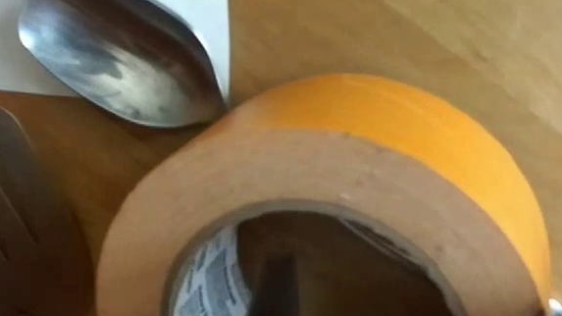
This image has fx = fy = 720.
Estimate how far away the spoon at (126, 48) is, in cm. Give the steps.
True size ≈ 3.7 cm
Opposite edges: (95, 104), (153, 0)
Size in pixels = √((153 − 95)² + (104 − 0)²) = 119 px
Distance from the camera = focal length × true size ÷ size in pixels = 720 × 3.7 ÷ 119 = 22.4 cm
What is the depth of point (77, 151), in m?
0.24
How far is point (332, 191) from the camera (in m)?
0.16
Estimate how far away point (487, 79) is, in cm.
21.0
